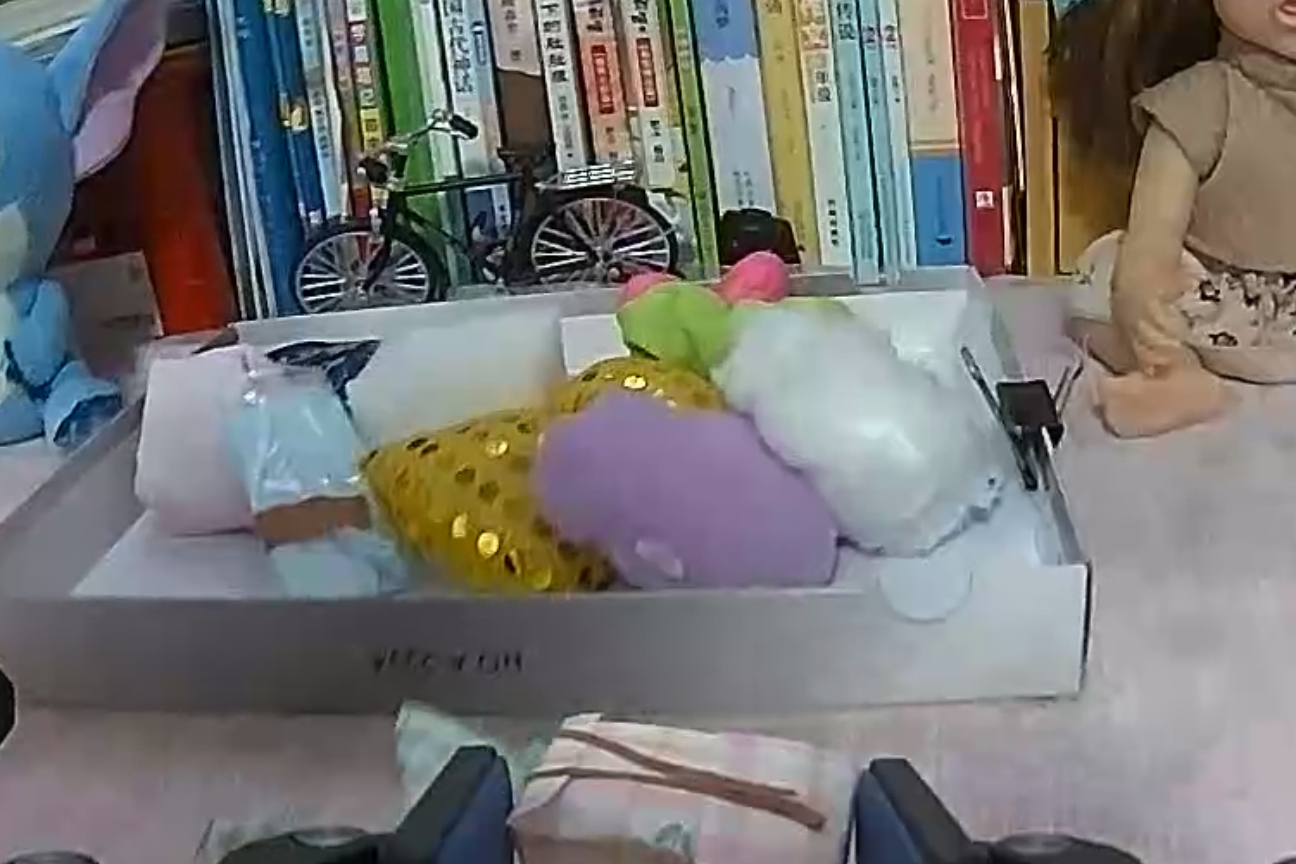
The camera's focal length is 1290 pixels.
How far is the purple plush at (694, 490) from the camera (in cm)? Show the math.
Actual size ≈ 6.9 cm
Opposite edges: (534, 490), (811, 490)
Size in pixels = 811 - 534 = 277 px
Depth = focal length · actual size / size in pixels = 1290 · 6.9 / 277 = 32.1 cm
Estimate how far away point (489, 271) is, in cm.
58.0
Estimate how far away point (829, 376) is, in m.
0.34
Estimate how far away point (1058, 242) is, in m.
0.54
